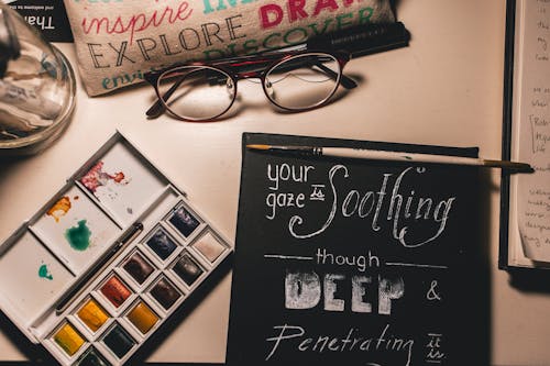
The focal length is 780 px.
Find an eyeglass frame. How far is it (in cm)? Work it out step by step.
Position in the image: (238, 76)
Edge pixels: (154, 87), (350, 58)
Apparent size = sqrt((350 - 154)**2 + (87 - 58)**2) = 198 px
True size ~ 13.2 cm
Distance = focal length * true size / apparent size = 780 * 13.2 / 198 = 52.0 cm
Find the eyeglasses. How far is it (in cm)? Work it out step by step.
Position in the image: (267, 67)
Edge pixels: (155, 91), (353, 80)
Apparent size = sqrt((353 - 155)**2 + (91 - 80)**2) = 198 px
True size ~ 13.6 cm
Distance = focal length * true size / apparent size = 780 * 13.6 / 198 = 53.6 cm
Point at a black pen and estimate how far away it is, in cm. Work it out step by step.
Position in the image: (363, 39)
Edge pixels: (307, 44), (409, 34)
Apparent size = sqrt((409 - 307)**2 + (44 - 34)**2) = 102 px
True size ~ 7.0 cm
Distance = focal length * true size / apparent size = 780 * 7.0 / 102 = 53.5 cm
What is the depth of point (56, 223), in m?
0.509
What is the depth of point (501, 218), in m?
0.531
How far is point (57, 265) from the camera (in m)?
0.509
